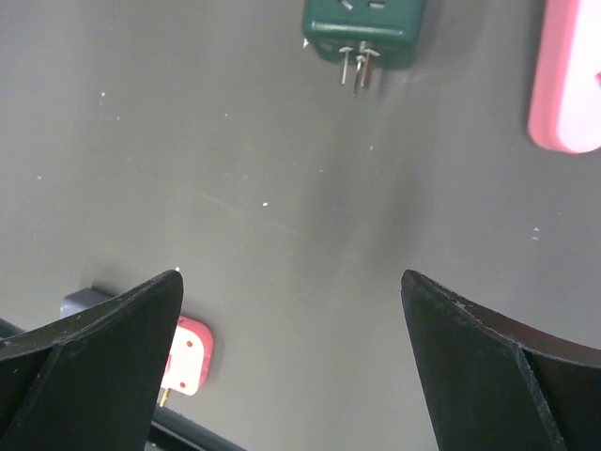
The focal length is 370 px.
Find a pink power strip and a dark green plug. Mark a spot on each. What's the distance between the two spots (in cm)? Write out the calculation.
Pink power strip: pixel (564, 124), depth ~ 17.7 cm
Dark green plug: pixel (368, 33), depth ~ 17.1 cm
Gap across the image ~ 10.5 cm
Depth gap = 17.7 - 17.1 = 0.6 cm
Total distance = sqrt(gap across the image**2 + depth gap**2) = sqrt(10.5**2 + 0.6**2) = 10.5 cm
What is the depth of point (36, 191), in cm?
30.1
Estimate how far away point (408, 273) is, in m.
0.144
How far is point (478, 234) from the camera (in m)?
0.224
